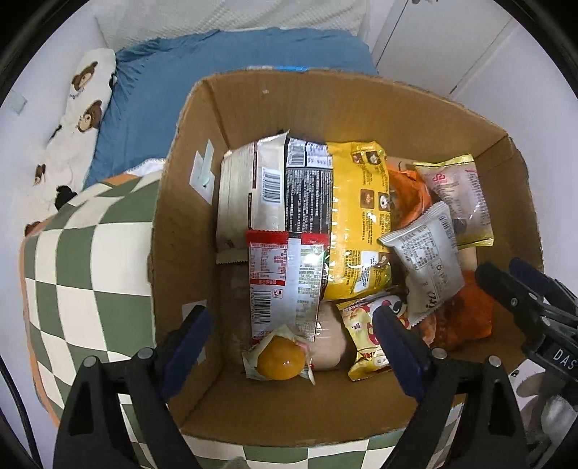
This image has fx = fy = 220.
[request] Which lies at the greater depth: the spot at pixel 154,300 or the cardboard box at 188,202?
[reply] The more distant is the cardboard box at 188,202.
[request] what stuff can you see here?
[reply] a cardboard box, assorted packaged items, blue fabric, checkered cloth, black gripper jaws
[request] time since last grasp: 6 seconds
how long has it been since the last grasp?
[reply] it's been 6 seconds since the last grasp.
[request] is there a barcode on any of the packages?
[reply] yes, there is
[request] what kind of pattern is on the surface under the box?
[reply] it's a green and off-white checkered pattern.
